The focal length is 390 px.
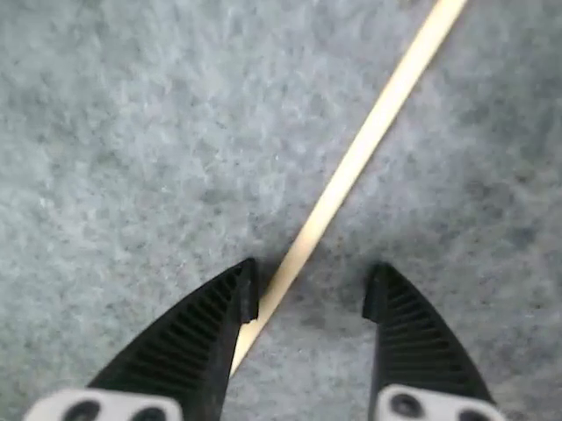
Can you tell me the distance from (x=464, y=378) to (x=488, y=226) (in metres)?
0.05

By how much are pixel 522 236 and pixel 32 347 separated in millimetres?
158

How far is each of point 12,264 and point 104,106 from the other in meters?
0.06

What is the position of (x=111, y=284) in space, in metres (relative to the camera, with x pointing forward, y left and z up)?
(0.121, 0.054, -0.022)

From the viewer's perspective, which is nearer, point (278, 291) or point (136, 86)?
point (136, 86)

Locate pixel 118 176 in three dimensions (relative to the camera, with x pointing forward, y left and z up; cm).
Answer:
(10.7, 4.6, 0.9)

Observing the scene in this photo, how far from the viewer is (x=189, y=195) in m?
0.11

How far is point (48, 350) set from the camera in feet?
0.43

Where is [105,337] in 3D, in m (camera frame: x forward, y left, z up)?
(0.130, 0.060, -0.041)

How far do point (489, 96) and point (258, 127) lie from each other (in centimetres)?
5.8

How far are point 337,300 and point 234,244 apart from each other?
0.122 ft

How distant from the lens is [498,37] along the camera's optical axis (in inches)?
3.67

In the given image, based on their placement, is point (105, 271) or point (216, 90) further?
point (105, 271)

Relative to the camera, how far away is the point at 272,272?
0.12 metres

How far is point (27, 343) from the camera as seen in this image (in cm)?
13.1

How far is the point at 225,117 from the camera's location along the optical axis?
0.330 ft

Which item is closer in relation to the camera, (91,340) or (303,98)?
(303,98)

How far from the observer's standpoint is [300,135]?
10.2cm

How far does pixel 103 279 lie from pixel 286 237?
0.06 meters

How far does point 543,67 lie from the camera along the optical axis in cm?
9.6

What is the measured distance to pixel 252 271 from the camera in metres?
0.12
